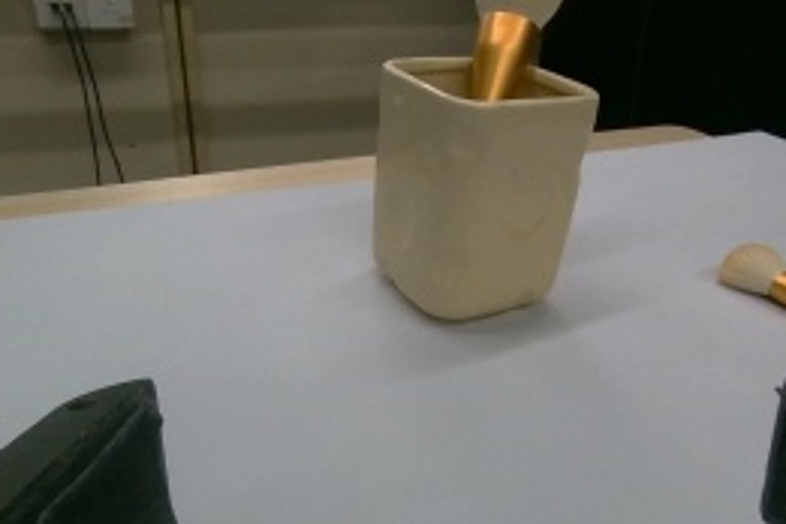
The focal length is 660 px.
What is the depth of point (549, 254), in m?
0.325
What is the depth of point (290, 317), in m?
0.323
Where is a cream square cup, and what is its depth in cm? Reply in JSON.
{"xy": [483, 185], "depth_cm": 27.9}
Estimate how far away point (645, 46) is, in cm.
141.3
